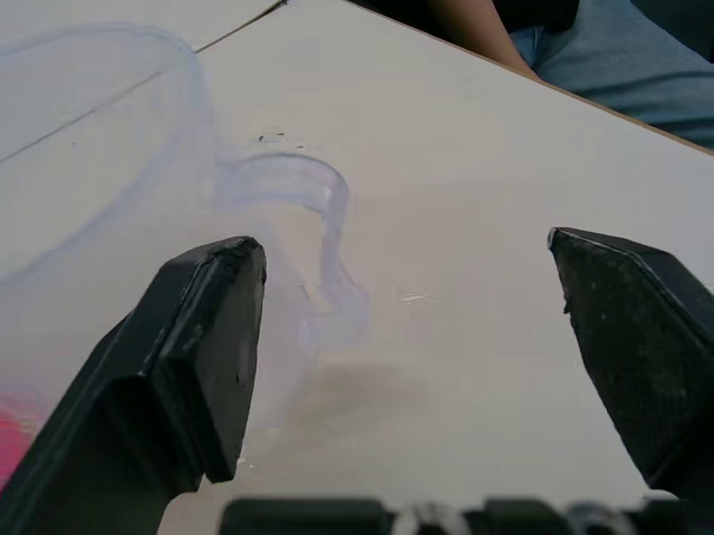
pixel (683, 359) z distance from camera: 59 mm
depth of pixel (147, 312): 62 mm
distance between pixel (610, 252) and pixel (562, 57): 704 mm
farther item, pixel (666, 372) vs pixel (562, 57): Pixel (562, 57)
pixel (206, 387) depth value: 61 mm
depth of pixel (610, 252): 77 mm
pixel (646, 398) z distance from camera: 65 mm
